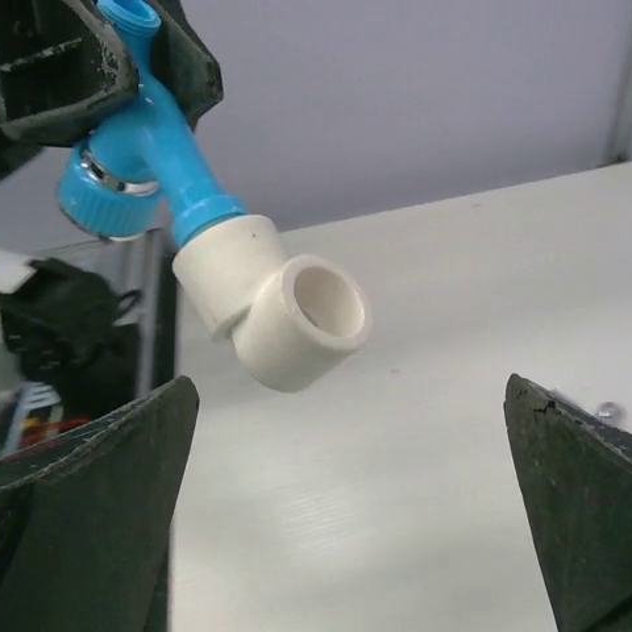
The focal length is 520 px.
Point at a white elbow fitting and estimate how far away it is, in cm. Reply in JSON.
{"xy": [292, 315], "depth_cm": 14.8}
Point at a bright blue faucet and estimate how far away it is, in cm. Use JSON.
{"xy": [141, 157], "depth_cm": 18.5}
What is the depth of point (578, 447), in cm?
10.1
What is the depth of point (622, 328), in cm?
53.2
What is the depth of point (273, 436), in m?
0.472
